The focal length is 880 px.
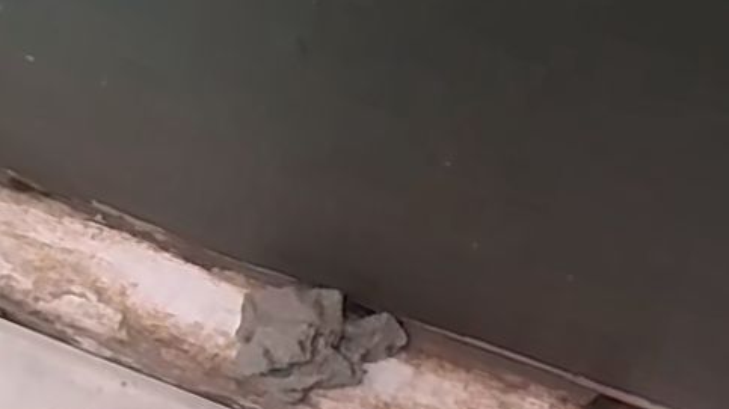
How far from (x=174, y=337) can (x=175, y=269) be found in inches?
1.45

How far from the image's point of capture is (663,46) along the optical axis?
47.6cm

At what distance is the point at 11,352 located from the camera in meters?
0.45

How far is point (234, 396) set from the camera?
455mm

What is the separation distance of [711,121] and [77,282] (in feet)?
1.14

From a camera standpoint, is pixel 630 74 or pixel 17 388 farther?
pixel 630 74

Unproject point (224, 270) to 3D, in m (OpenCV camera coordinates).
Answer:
(-0.076, 0.036, 0.475)

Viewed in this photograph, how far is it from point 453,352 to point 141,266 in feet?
0.57

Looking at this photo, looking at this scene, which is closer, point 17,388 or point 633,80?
point 17,388

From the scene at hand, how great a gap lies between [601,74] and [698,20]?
0.06 meters

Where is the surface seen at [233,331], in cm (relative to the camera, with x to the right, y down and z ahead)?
(-6.9, 6.7, 46.2)

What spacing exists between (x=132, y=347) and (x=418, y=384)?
152 millimetres

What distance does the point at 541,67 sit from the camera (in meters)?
0.49

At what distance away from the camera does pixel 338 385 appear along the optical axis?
0.45 metres

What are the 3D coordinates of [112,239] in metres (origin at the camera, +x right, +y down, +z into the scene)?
(-0.138, 0.019, 0.479)

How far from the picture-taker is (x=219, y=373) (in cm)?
45.9

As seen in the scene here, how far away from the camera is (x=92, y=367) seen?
0.44 metres

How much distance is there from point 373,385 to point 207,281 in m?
0.10

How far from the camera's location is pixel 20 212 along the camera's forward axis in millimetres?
482

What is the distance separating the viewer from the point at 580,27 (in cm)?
48.5
